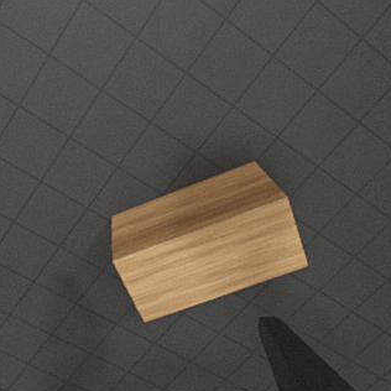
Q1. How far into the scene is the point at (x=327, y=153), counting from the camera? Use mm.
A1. 184 mm

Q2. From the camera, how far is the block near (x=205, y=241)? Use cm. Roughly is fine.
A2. 15 cm

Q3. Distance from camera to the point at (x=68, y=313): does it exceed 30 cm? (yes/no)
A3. no

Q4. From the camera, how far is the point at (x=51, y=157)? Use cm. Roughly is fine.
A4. 16 cm

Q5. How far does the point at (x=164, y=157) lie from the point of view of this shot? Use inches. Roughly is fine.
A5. 7 in

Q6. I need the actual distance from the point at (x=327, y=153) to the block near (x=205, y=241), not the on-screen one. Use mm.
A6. 72 mm

